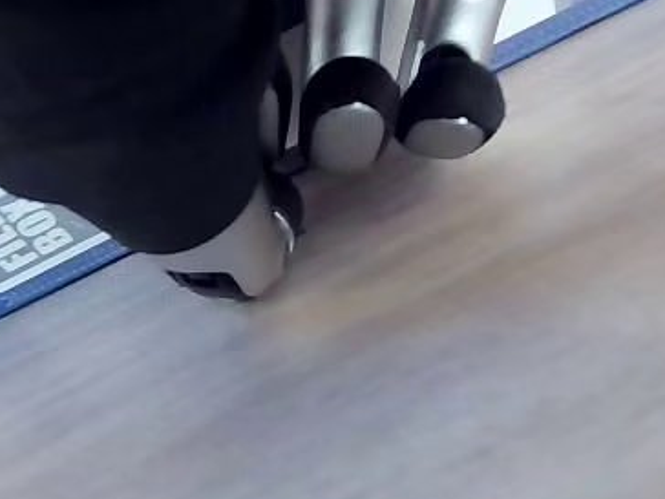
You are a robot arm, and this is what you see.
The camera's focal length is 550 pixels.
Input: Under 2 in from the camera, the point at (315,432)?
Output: No.
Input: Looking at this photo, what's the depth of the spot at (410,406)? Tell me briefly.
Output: Approximately 3.4 in.
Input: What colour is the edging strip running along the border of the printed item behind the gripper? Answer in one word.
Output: Blue
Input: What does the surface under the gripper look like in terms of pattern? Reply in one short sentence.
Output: It has soft, blurry streaks like pale wood grain.
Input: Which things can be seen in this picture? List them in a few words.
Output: Robot gripper fingers, a pale wood-look surface, a bordered item with printed lettering
